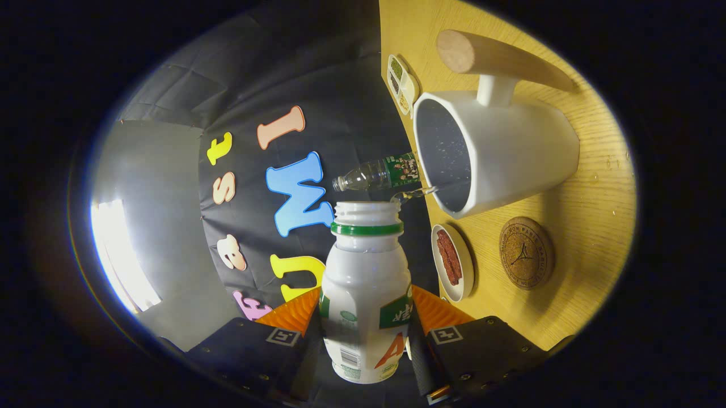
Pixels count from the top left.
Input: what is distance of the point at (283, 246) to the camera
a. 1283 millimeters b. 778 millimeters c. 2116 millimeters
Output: b
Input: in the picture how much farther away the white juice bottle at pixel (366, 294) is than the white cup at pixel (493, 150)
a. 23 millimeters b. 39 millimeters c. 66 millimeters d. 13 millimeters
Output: b
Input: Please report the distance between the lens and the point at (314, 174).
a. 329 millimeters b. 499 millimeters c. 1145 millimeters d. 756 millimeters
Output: d
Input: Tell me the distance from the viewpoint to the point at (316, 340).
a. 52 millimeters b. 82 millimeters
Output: b
